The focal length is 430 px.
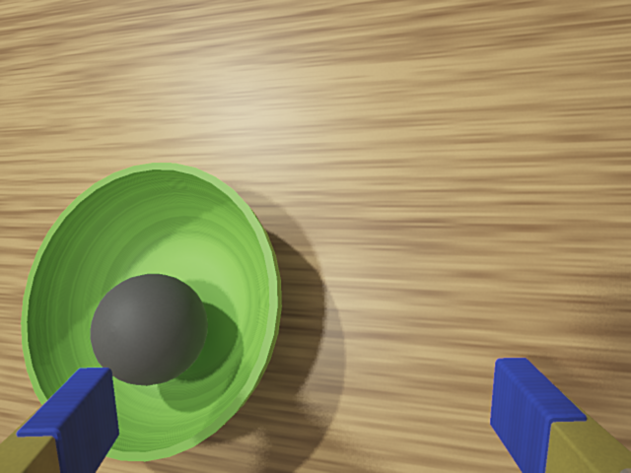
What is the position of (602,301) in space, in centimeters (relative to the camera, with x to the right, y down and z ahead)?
(10.2, 2.3, 15.3)

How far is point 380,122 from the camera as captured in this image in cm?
18.8

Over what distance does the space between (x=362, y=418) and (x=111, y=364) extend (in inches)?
3.72

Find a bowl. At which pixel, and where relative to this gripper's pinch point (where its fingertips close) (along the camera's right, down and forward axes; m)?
(173, 241), offset (-0.063, -0.042, 0.080)

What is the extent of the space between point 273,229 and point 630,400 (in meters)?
0.146

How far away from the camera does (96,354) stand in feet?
0.506

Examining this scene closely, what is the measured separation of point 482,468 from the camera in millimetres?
153

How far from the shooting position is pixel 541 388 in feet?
0.338

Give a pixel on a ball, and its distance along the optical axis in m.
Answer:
(149, 329), 0.149 m

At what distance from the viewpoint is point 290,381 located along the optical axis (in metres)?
0.177

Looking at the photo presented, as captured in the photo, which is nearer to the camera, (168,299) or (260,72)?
(168,299)

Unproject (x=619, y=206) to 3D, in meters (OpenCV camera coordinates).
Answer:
(0.111, -0.011, 0.158)

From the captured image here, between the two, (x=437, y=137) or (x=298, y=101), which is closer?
(x=437, y=137)

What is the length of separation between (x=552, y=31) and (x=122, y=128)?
8.09 inches

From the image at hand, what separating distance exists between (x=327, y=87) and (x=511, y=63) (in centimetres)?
7.8

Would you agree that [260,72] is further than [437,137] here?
Yes

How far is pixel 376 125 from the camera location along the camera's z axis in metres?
0.188

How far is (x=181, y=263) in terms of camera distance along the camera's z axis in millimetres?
196

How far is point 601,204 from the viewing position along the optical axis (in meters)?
0.159
